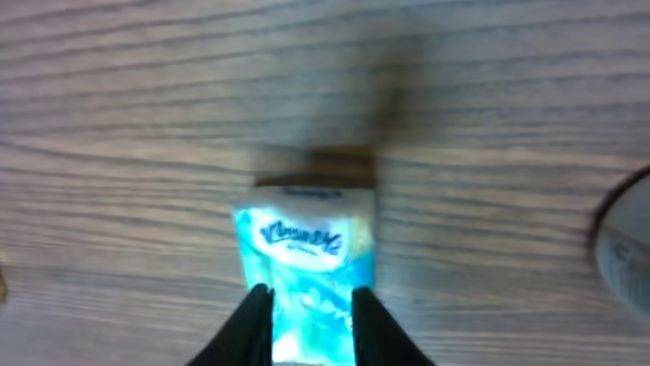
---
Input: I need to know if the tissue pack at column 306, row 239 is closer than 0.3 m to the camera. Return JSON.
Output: {"answer": true}
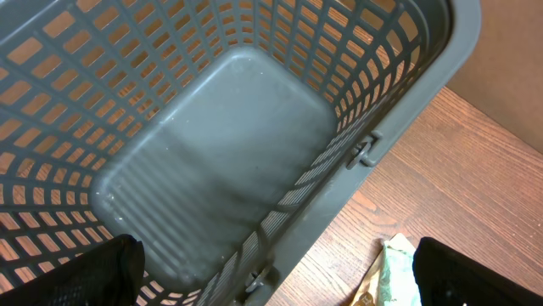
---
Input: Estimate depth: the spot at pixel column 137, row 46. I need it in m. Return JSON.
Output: {"answer_m": 0.313}
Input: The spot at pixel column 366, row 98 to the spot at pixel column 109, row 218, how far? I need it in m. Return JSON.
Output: {"answer_m": 0.407}
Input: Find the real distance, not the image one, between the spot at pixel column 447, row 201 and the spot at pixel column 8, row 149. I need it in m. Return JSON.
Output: {"answer_m": 0.573}
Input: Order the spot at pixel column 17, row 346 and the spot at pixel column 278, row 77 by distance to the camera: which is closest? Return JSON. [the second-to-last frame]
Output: {"answer": "spot at pixel column 278, row 77"}
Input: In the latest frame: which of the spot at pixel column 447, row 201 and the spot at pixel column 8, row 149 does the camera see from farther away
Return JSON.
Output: {"answer": "spot at pixel column 447, row 201"}
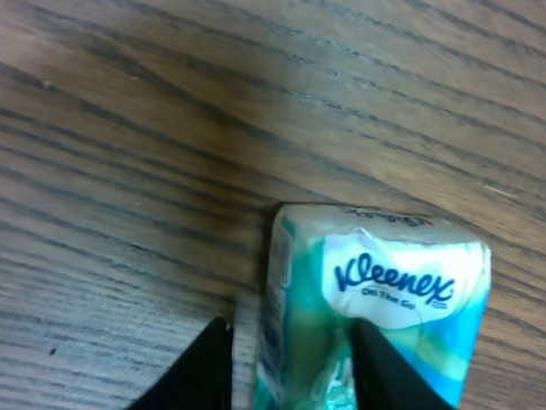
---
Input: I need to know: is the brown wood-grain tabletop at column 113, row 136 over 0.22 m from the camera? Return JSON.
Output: {"answer": false}
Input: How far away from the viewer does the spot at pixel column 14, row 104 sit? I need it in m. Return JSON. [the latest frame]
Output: {"answer_m": 0.088}
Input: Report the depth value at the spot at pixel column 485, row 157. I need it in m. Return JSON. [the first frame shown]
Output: {"answer_m": 0.123}
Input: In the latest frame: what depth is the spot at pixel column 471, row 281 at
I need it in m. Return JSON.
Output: {"answer_m": 0.087}
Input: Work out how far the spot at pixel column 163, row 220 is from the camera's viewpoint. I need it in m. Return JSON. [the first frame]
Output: {"answer_m": 0.154}
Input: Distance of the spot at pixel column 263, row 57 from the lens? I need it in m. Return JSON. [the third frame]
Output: {"answer_m": 0.090}
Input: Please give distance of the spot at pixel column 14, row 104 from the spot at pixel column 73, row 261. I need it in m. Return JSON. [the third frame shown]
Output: {"answer_m": 0.039}
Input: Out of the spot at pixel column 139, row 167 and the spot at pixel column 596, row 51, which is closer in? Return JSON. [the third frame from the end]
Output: {"answer": "spot at pixel column 596, row 51"}
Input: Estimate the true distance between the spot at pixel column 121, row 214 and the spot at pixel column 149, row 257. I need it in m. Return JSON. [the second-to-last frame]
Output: {"answer_m": 0.077}
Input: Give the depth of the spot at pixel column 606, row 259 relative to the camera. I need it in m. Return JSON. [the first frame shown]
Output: {"answer_m": 0.119}
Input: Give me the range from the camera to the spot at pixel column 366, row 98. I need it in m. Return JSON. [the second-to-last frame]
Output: {"answer_m": 0.369}
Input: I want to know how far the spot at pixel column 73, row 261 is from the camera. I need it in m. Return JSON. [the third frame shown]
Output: {"answer_m": 0.098}
